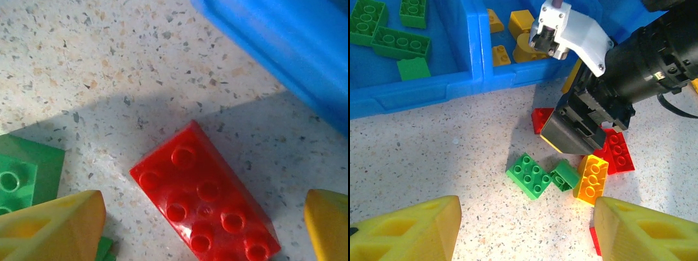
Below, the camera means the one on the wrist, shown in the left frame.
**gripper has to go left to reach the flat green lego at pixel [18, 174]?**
Yes.

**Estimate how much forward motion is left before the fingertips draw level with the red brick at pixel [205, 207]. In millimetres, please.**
About 5 mm along the axis.

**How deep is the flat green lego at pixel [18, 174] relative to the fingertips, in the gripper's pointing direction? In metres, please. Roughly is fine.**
It's 0.01 m.

